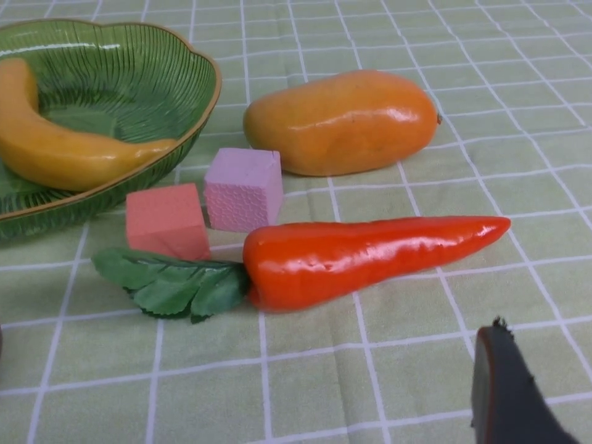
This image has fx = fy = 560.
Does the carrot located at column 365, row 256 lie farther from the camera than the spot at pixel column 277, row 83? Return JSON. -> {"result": false}
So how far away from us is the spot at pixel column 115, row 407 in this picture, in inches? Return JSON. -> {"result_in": 9.8}
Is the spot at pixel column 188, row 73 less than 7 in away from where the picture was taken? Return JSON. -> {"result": false}
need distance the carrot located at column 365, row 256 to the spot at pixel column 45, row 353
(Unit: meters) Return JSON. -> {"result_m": 0.159}
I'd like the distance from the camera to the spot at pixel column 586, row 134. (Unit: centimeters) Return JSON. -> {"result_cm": 39.0}
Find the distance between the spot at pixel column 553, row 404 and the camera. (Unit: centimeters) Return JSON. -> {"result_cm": 23.7}
